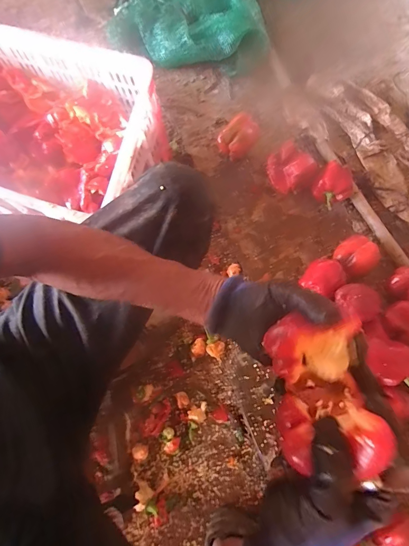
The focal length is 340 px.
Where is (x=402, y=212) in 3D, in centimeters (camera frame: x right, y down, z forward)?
(51.9, -15.9, 89.1)

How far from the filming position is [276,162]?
885 mm

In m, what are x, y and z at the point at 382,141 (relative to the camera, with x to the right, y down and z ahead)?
(0.496, -0.366, 0.948)

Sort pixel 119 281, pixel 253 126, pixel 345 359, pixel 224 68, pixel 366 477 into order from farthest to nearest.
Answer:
1. pixel 224 68
2. pixel 253 126
3. pixel 119 281
4. pixel 345 359
5. pixel 366 477

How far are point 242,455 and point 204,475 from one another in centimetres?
9.1

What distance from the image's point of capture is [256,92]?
3.436 ft

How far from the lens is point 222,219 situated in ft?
2.852

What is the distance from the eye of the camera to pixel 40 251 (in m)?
0.371

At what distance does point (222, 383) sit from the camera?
2.538 feet

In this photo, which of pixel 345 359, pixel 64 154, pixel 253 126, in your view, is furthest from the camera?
pixel 253 126

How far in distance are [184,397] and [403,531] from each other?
481 mm

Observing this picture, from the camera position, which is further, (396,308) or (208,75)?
(208,75)

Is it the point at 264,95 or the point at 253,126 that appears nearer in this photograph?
the point at 253,126

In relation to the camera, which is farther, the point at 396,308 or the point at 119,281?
the point at 396,308

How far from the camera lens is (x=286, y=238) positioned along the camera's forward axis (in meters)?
0.873

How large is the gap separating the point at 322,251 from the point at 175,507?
666 millimetres

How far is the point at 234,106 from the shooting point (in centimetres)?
103.6

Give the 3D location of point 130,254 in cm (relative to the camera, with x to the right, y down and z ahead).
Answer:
(-8.3, -2.0, 37.9)

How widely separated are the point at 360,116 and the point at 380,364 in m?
0.689

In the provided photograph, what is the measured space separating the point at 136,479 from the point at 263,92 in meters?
1.085

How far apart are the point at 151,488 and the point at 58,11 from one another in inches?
60.38

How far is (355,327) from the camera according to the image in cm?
29.9

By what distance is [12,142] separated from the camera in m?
0.766
